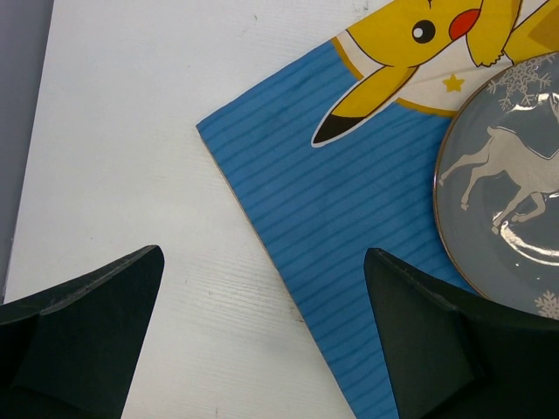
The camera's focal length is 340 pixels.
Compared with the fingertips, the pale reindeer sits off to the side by 213mm to the right.
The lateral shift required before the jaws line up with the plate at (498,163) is 184mm to the right.
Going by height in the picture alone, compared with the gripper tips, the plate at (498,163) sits higher.
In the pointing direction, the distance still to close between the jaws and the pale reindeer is 118mm.
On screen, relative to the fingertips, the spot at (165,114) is higher.
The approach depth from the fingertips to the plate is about 124mm.
